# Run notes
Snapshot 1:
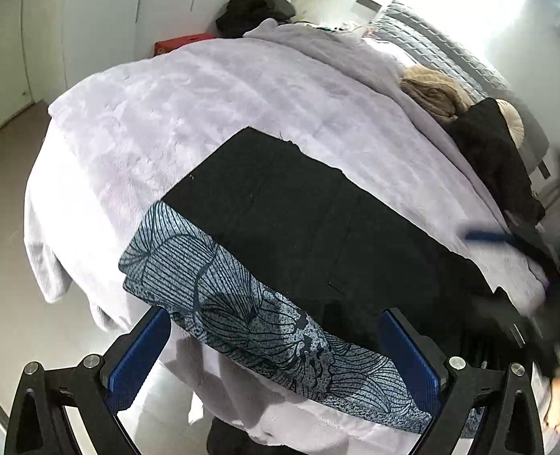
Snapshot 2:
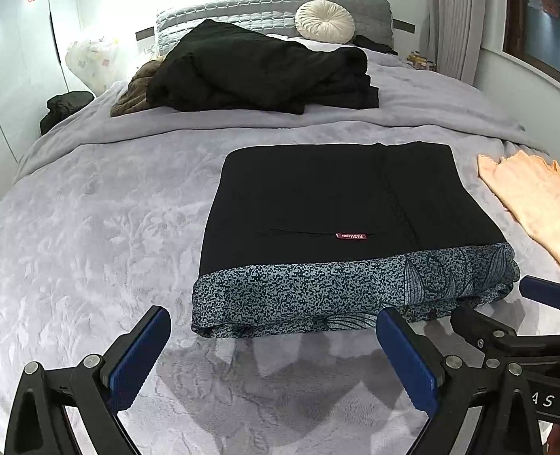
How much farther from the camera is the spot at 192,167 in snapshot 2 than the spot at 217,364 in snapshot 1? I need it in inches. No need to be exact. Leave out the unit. 7
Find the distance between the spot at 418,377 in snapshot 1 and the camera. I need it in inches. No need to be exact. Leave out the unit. 3
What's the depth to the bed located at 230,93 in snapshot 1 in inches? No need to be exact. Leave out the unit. 10
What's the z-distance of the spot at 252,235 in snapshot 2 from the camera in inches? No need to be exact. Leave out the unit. 7
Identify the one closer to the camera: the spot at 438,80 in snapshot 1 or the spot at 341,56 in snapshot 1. spot at 341,56 in snapshot 1
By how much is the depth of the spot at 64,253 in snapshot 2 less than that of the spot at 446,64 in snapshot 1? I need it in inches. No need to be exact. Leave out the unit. 36
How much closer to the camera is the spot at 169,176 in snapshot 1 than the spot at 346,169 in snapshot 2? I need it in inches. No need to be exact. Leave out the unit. 3
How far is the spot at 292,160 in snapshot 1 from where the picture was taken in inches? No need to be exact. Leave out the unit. 8
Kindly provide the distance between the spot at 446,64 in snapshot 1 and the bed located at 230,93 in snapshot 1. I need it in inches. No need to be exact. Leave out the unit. 68
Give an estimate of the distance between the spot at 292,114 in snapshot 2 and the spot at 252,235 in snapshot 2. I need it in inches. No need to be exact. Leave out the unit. 13
